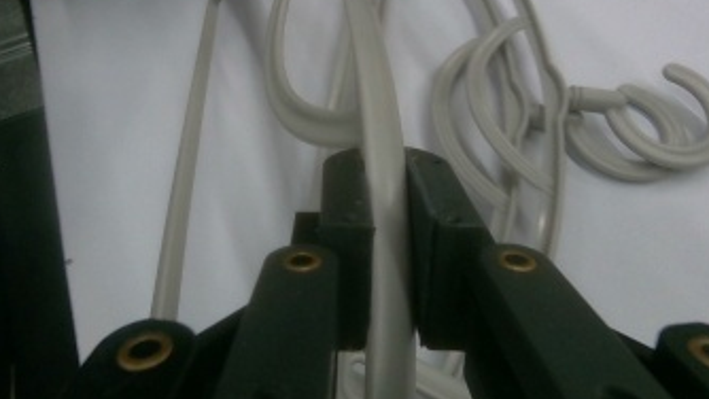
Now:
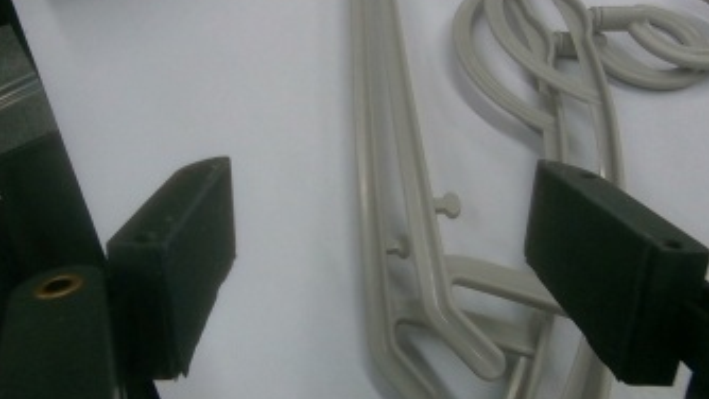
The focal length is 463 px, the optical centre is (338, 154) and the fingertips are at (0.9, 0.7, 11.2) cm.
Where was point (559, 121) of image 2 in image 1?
[511, 200]
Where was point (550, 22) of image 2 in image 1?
[534, 90]
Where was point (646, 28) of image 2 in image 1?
[622, 116]
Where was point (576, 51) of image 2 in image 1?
[545, 130]
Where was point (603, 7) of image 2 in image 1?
[584, 87]
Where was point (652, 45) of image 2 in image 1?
[624, 135]
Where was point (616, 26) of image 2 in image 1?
[594, 108]
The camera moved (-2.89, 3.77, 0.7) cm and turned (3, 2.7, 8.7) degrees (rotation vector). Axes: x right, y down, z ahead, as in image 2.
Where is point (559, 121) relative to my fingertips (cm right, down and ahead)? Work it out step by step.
In image 1: (511, 200)
Lens distortion: small
Without the rotation = (511, 200) rotated by (-3, -2.7, -8.7) degrees = (494, 199)
Shift in y = 199 - 121 = 78 px
Pixels from centre = 199 - 154 = 45 px
Depth = (focal length * move down - pixels from centre * move ahead) / shift = (463 * 3.77 - 45 * 0.7) / 78 = (1745.51 - 31.5) / 78 = 1714.01 / 78 = 22.0 cm
Right of the camera = (x - centre x) * depth / focal length = (559 - 338) * 22.0 / 463 = 10.5 cm
Down from the camera = (y - centre y) * depth / focal length = (121 - 154) * 22.0 / 463 = -1.6 cm
From the fingertips = (right, down, depth) - fingertips = (10.5, -1.6, 22.0) - (0.9, 0.7, 11.2) = (9.6, -2.3, 10.8) cm
Between the fingers? no
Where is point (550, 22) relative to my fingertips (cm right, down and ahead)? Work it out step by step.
In image 1: (534, 90)
Lens distortion: small
Without the rotation = (534, 90) rotated by (-3, -2.7, -8.7) degrees = (498, 89)
Shift in y = 89 - 22 = 67 px
Pixels from centre = 89 - 154 = -65 px
Depth = (focal length * move down - pixels from centre * move ahead) / shift = (463 * 3.77 - (-65) * 0.7) / 67 = (1745.51 - (-45.5)) / 67 = 1791.01 / 67 = 26.7 cm
Right of the camera ≈ 12.3 cm
Down from the camera ≈ -7.7 cm
From the fingertips = (right, down, depth) - fingertips = (12.3, -7.7, 26.7) - (0.9, 0.7, 11.2) = (11.4, -8.4, 15.5) cm
Between the fingers? no
